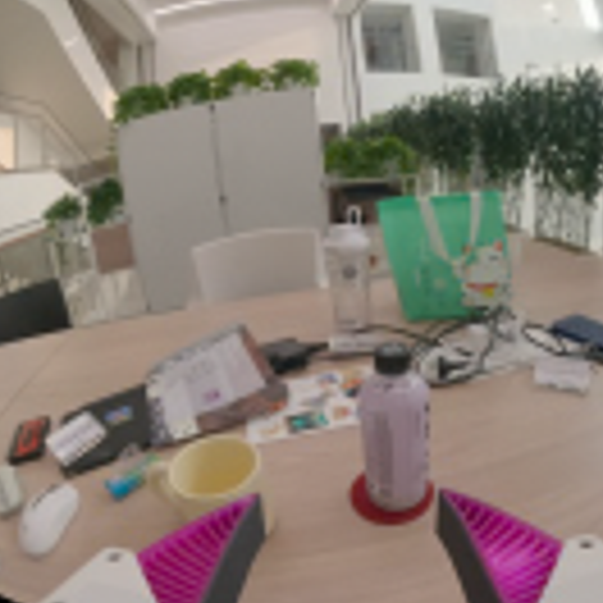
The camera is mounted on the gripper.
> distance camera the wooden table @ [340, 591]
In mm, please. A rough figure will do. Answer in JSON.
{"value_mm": 275}
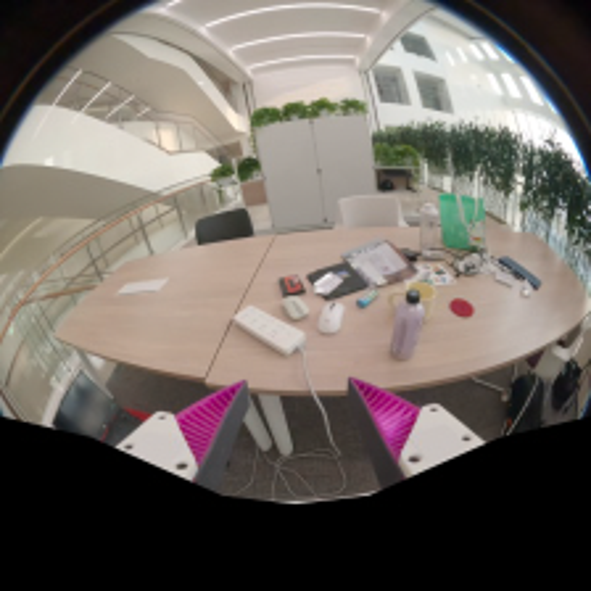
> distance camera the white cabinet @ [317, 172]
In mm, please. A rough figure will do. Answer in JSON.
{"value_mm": 2833}
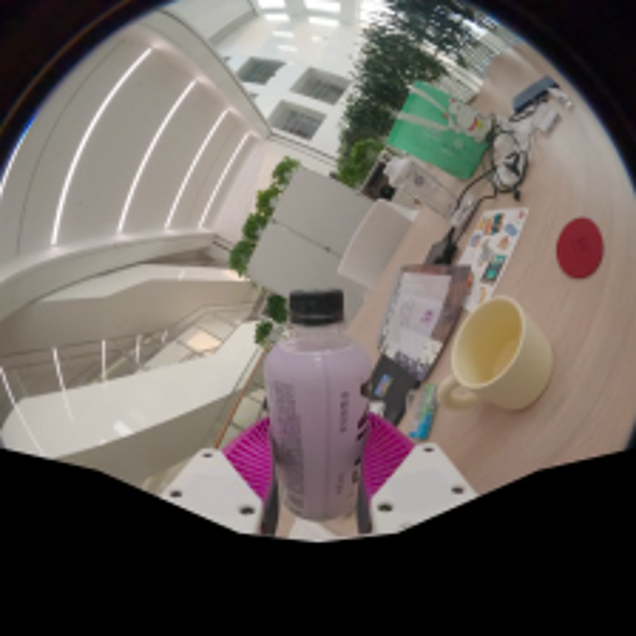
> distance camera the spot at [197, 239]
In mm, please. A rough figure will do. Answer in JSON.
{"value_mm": 6381}
